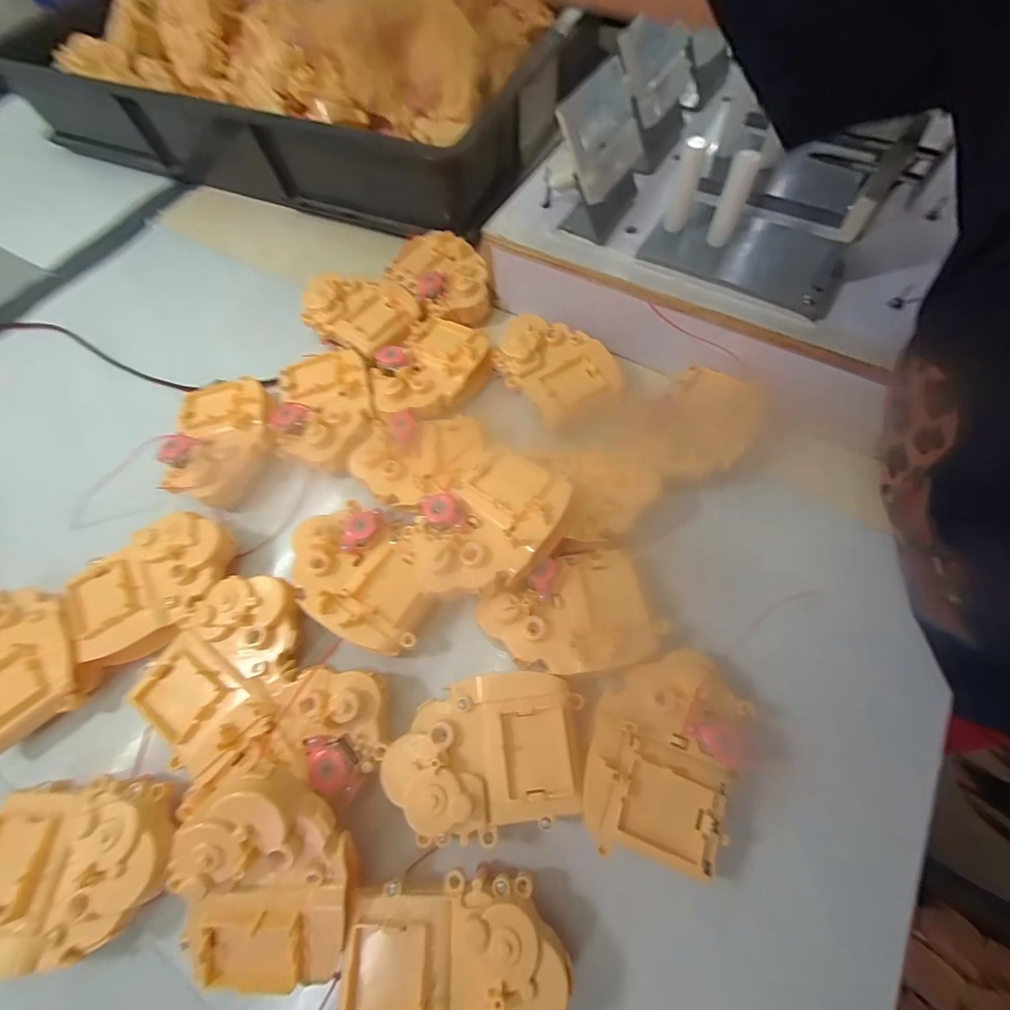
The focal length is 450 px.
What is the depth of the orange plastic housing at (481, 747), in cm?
23.7
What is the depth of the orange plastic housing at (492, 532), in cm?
26.2
